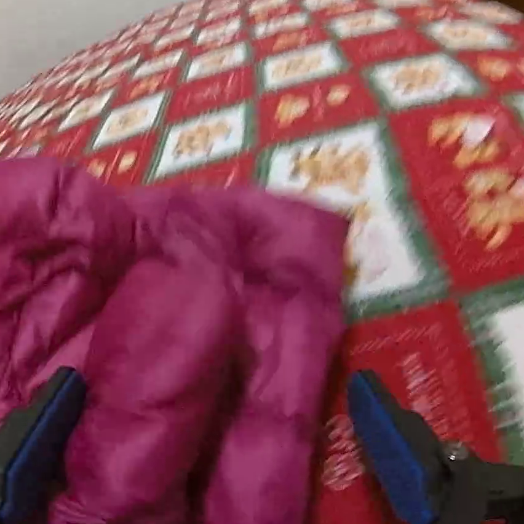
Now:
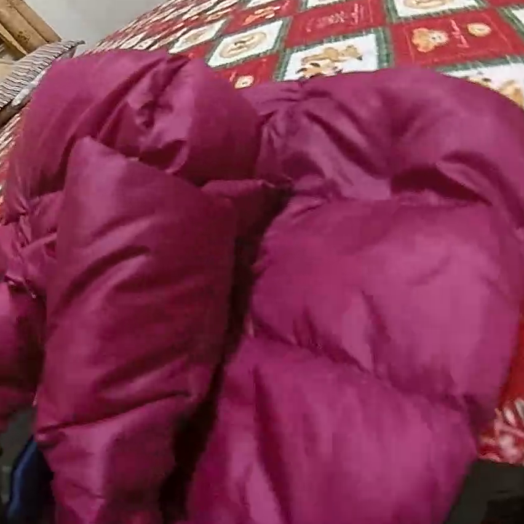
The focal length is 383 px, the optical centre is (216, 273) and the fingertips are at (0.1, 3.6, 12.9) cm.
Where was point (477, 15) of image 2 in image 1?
[338, 80]
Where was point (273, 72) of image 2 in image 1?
[153, 149]
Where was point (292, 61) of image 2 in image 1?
[170, 137]
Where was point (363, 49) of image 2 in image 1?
[232, 125]
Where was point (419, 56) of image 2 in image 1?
[278, 132]
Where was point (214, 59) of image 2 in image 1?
[102, 136]
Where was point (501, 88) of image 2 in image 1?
[347, 155]
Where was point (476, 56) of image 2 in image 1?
[330, 125]
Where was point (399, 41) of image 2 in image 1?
[264, 116]
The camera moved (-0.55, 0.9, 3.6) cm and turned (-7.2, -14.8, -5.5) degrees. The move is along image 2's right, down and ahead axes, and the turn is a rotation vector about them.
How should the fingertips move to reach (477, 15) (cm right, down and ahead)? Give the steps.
Same point in image 1: (338, 80)
Lens distortion: too large to triangulate
Depth ≈ 15.7 cm
Right of the camera ≈ 16.6 cm
Down from the camera ≈ -16.5 cm
From the fingertips = (right, down, depth) − fingertips = (16.6, -16.5, 15.7) − (0.1, 3.6, 12.9) = (16.5, -20.1, 2.8) cm
Between the fingers? no
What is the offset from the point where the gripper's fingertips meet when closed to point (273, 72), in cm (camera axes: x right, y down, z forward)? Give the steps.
Same point in image 1: (153, 149)
Lens distortion: too large to triangulate
Depth ≈ 21.5 cm
Right of the camera ≈ 3.6 cm
Down from the camera ≈ -12.6 cm
From the fingertips = (right, down, depth) − fingertips = (3.6, -12.6, 21.5) − (0.1, 3.6, 12.9) = (3.5, -16.2, 8.6) cm
Between the fingers? no
